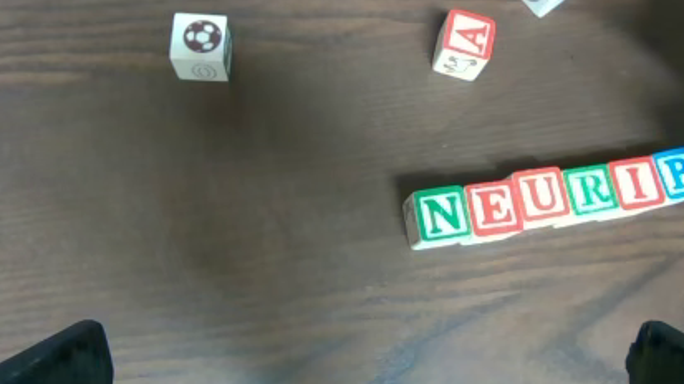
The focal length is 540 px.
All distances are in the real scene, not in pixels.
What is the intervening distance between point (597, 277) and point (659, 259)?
45 millimetres

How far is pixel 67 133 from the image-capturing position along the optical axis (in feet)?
1.051

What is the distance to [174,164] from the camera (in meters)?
0.321

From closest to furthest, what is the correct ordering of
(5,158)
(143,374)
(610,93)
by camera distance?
(143,374), (5,158), (610,93)

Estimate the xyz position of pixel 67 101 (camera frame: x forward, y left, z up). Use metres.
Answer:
(0.325, 0.164, 0.054)

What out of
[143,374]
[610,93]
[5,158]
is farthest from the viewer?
[610,93]

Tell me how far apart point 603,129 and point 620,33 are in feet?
0.254

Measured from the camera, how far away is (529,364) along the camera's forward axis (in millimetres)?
309

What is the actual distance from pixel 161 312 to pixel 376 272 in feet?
0.397

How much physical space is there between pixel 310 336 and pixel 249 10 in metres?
0.208

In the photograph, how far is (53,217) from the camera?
0.308m

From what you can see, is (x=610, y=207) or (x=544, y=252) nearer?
(x=610, y=207)

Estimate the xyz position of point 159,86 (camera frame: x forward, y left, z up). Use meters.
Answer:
(0.332, 0.111, 0.065)

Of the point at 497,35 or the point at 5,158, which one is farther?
the point at 497,35

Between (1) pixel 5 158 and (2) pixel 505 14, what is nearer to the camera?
(1) pixel 5 158

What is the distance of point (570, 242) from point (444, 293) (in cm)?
8.7

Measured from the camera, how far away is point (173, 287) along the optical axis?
30.5cm

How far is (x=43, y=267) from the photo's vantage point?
0.302 meters

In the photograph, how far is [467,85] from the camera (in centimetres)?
34.8

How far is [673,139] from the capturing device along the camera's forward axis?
1.153 ft

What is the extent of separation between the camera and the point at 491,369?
12.09 inches

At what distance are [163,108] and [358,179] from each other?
0.126m

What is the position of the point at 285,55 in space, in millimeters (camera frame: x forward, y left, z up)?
(343, 36, 88)
